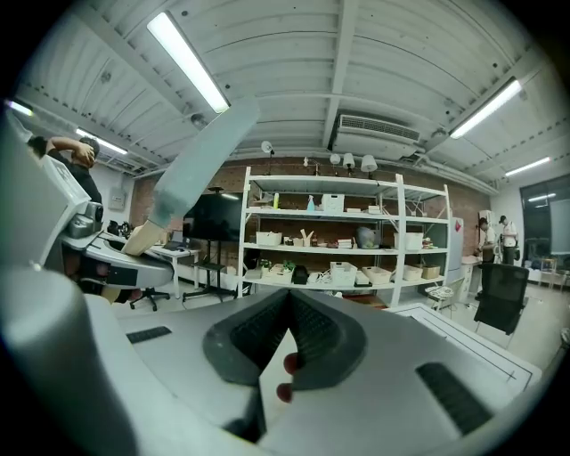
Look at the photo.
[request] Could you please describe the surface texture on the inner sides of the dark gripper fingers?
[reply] The inner sides of the dark gripper fingers look ridged.
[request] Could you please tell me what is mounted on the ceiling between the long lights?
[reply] An air conditioning unit is mounted on the ceiling between the long lights.
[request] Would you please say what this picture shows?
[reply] This is a fisheye view past a dark two-fingered gripper into a workshop-like room with white shelves of assorted items, a black screen on a stand, a black office chair, a few people and long ceiling lights.
[request] What distance is there between the spot at (394,150) and the point @ (200,161)? A rough figure will do.
[reply] about 2.6m
